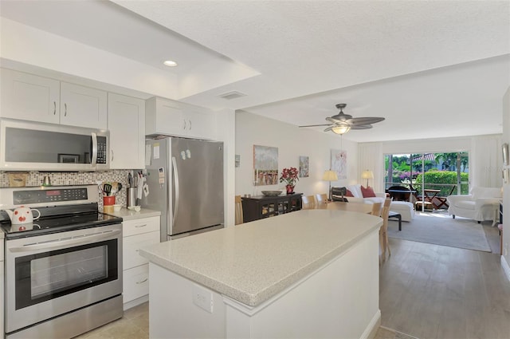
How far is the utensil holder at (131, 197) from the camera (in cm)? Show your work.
Edges: (131, 187), (131, 207)
True span ~ 23.5 cm
Span in the image = 207 - 187 = 20 px
Focal length ~ 270 px
Distance from the camera = focal length * true span / span in the image = 270 * 23.5 / 20 = 317.2 cm
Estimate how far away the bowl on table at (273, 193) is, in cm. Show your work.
Edges: (261, 193), (282, 192)
True span ~ 34.5 cm
Span in the image = sqrt((282 - 261)**2 + (193 - 192)**2) = 21 px
Distance from the camera = focal length * true span / span in the image = 270 * 34.5 / 21 = 443.6 cm
